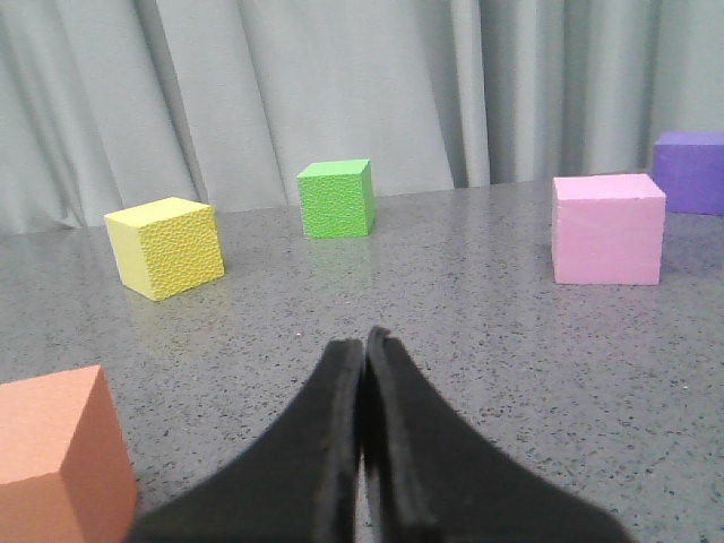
> With x set to the big purple cube @ (687, 157)'s center column, would img[:, :x] contain the orange cube @ (69, 489)'s center?
[A] yes
[B] no
A
> From the middle of the image, which direction, right or left, should a sideways sweep go so that it reaches the border having never met the orange cube @ (69, 489)?
[A] left
[B] right
B
> Which side of the big purple cube @ (687, 157) would I tap, left or right as seen in the image, to move it farther from the yellow cube @ (164, 240)?
[A] left
[B] right
A
> If the yellow cube @ (164, 240) were nudged away from the picture's centre line, which way would it travel, left or right?
[A] left
[B] right
A
